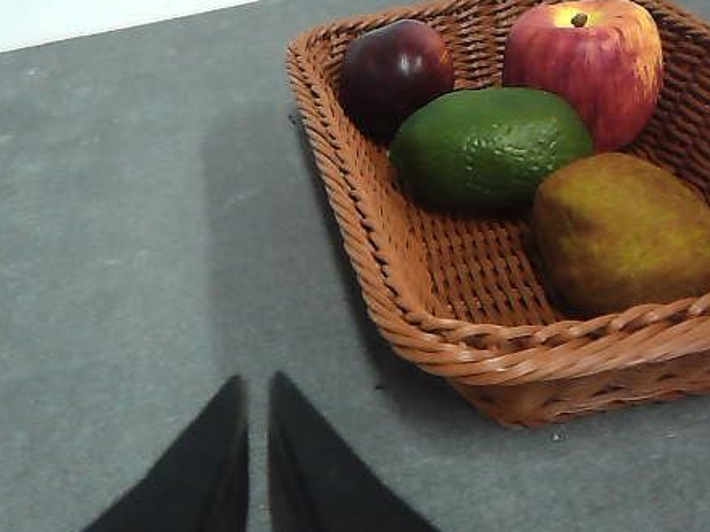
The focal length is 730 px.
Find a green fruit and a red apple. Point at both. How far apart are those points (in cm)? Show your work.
Green fruit: pixel (478, 147), depth: about 30.9 cm
Red apple: pixel (593, 50), depth: about 32.6 cm
Gap across the image: about 7.1 cm
Depth gap = 32.6 - 30.9 = 1.7 cm
Total distance = sqrt(gap across the image^2 + depth gap^2) = sqrt(7.1^2 + 1.7^2) = 7.3 cm
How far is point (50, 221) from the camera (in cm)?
42.3
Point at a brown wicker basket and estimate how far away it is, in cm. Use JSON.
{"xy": [457, 299], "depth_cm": 29.4}
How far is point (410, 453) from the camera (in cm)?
25.0
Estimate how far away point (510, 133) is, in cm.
30.6
